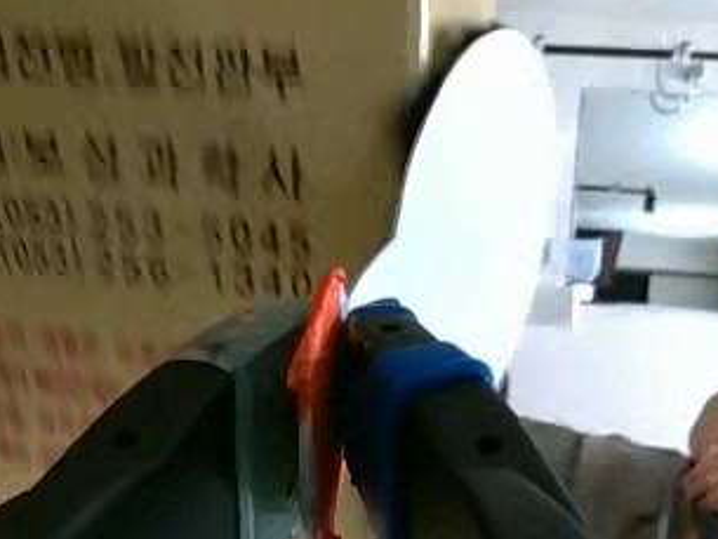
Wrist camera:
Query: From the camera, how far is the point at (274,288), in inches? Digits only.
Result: 6.1
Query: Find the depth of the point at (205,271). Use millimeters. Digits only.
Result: 159
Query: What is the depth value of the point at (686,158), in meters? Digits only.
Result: 2.588
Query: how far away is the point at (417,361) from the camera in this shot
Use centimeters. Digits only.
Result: 10.2
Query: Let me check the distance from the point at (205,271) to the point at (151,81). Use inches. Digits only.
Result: 1.3
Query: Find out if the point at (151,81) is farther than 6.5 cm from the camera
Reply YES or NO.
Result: YES.
